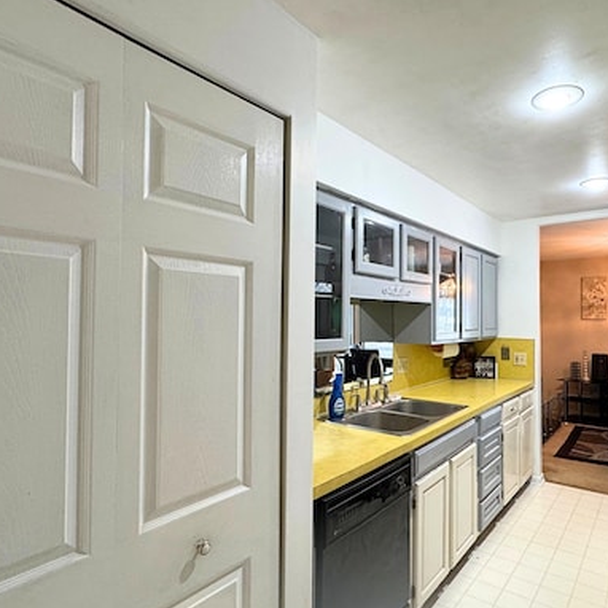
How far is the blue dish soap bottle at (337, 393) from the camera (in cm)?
234.4
